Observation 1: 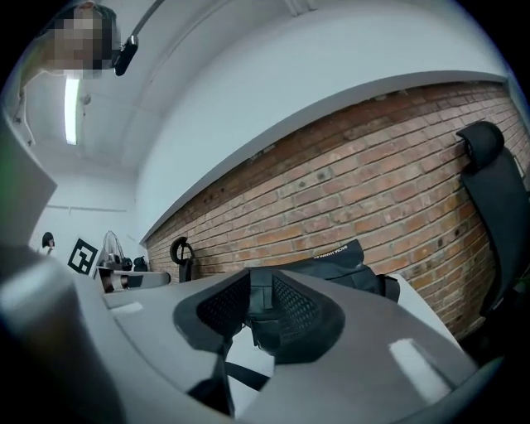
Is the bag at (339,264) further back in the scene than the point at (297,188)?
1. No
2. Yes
1.
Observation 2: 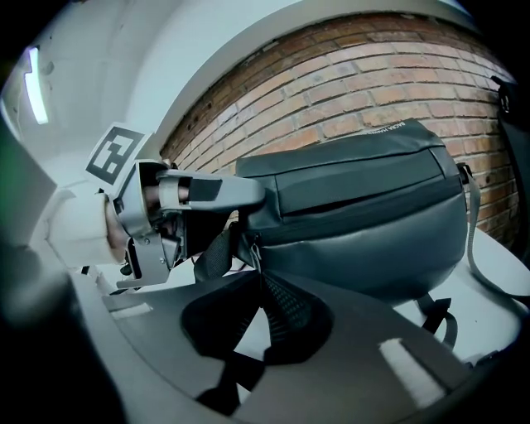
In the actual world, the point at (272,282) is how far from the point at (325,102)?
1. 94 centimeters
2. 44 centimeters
2.
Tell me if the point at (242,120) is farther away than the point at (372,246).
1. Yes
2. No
1.
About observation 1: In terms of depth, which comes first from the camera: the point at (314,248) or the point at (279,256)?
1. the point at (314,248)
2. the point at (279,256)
1.
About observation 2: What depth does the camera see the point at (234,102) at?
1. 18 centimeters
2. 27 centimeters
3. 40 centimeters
3.
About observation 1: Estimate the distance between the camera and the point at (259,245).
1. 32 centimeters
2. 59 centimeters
2.
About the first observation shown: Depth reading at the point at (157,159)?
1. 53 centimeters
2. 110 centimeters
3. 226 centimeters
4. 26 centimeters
2.
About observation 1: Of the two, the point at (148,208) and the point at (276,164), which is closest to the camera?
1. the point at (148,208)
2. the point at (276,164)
2.
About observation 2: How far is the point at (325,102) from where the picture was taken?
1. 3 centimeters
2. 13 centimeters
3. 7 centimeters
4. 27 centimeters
4.
